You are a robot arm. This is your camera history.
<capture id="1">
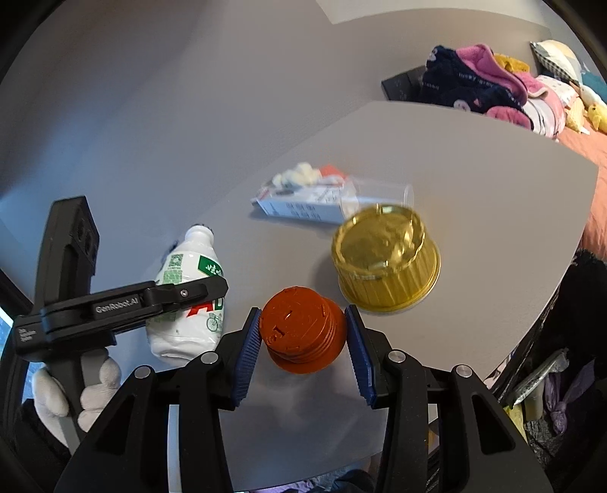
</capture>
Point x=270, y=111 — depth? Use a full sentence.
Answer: The camera is separated from point x=270, y=111 by 39.4 centimetres.
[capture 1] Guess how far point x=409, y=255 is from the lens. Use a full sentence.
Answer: The depth of point x=409, y=255 is 12.5 centimetres.
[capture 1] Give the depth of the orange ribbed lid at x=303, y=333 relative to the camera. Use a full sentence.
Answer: The depth of the orange ribbed lid at x=303, y=333 is 9.4 centimetres.
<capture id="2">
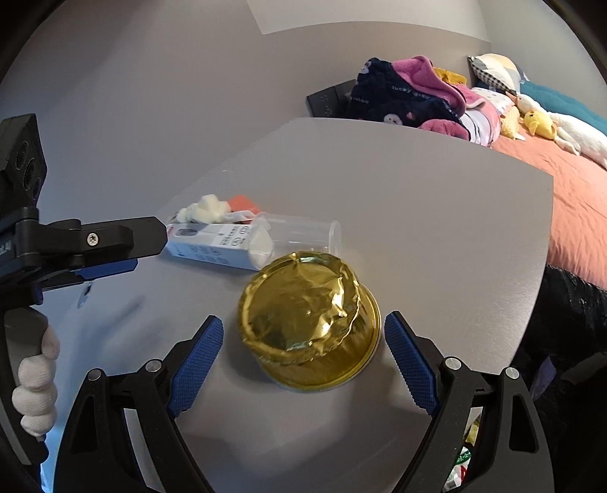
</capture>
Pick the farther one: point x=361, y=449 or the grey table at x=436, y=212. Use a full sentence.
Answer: As for point x=361, y=449 and the grey table at x=436, y=212, the farther away is the grey table at x=436, y=212.
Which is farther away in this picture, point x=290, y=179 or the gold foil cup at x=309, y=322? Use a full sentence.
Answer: For point x=290, y=179 versus the gold foil cup at x=309, y=322, the deeper object is point x=290, y=179.
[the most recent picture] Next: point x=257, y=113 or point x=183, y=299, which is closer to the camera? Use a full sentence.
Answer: Comparing how far point x=257, y=113 and point x=183, y=299 are from the camera, the nearer is point x=183, y=299.
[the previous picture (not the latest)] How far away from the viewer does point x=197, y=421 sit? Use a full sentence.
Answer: The distance between the lens and point x=197, y=421 is 4.7 centimetres.
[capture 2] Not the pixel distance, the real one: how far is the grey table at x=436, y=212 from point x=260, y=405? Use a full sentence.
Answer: distance from the grey table at x=436, y=212 to point x=260, y=405 is roughly 18.3 centimetres
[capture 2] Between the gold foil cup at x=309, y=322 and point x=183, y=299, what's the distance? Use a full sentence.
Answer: Taking depth into account, the gold foil cup at x=309, y=322 and point x=183, y=299 are 14.3 centimetres apart.
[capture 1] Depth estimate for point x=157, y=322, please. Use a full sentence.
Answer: In camera coordinates, point x=157, y=322 has a depth of 12.7 centimetres.
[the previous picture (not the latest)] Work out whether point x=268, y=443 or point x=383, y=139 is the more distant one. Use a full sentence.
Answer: Between point x=383, y=139 and point x=268, y=443, the one that lies farther from the camera is point x=383, y=139.
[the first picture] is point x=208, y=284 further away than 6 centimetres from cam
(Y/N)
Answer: Y
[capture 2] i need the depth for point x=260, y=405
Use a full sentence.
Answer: Point x=260, y=405 sits 11.2 centimetres from the camera.
